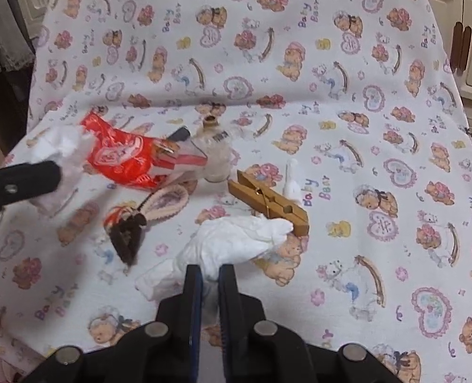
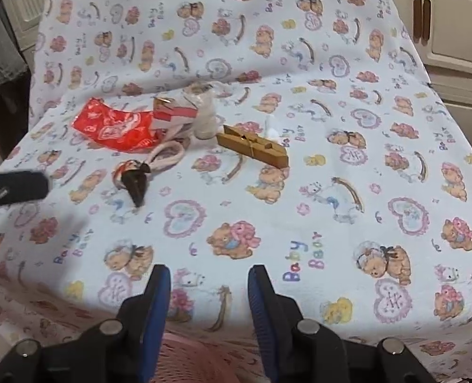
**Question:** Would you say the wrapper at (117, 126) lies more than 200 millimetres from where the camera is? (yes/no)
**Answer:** Yes.

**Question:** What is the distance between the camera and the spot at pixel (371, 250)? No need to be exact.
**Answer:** 166 millimetres.

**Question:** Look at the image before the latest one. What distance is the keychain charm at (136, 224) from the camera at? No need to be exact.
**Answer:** 190 millimetres.

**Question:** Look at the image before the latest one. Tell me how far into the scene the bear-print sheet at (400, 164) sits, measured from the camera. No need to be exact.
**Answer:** 240 millimetres.

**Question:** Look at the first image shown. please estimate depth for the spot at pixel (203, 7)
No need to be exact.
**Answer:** 288 millimetres.

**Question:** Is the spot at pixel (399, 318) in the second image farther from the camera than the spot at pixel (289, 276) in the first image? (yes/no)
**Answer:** No.

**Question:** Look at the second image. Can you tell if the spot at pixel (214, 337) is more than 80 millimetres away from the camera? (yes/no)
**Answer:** Yes.

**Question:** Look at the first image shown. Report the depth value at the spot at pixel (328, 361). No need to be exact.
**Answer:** 70 millimetres.

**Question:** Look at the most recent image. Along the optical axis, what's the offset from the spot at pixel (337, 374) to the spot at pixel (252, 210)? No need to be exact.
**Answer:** 146 millimetres.

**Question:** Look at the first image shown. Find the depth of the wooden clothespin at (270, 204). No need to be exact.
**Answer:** 200 millimetres.

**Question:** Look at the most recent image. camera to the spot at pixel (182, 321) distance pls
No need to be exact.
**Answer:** 152 millimetres.

